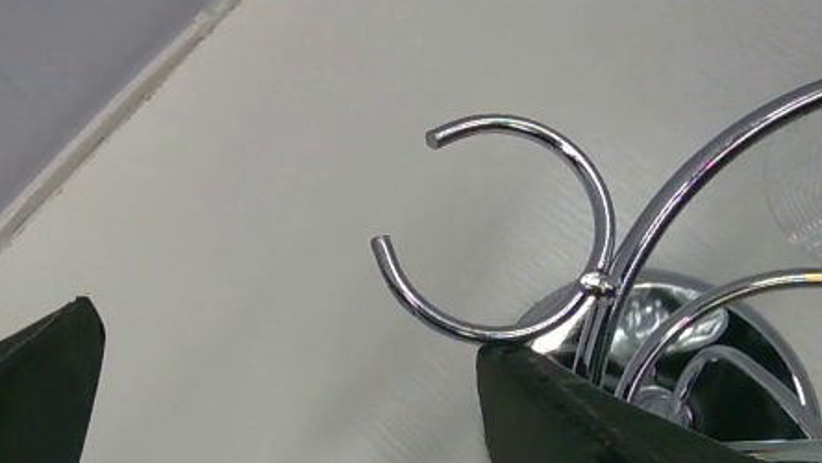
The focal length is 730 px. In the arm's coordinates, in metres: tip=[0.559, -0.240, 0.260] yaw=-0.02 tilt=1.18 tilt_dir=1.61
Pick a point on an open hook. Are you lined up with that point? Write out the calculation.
Open hook: pixel (510, 236)
Where the gripper would land, going straight down: (367, 433)
Error right in the image ≈ 0.077 m
Error up in the image ≈ 0.100 m
Image right, in the arm's axes = (cos(yaw), sin(yaw)) = (cos(-0.02), sin(-0.02)) = (1.000, -0.020)
Image up, in the arm's axes = (-sin(yaw), cos(yaw)) = (0.020, 1.000)
Move = error right × image right + error up × image up = 0.077 × (1.000, -0.020) + 0.100 × (0.020, 1.000) = (0.079, 0.098) m
New position = tip + move = (0.559, -0.240) + (0.079, 0.098) = (0.638, -0.142) m
Distance to move = √(0.079² + 0.098²) = 0.126 m
Lined up (within 0.02 m)? 0.126 ≥ 0.02, so no
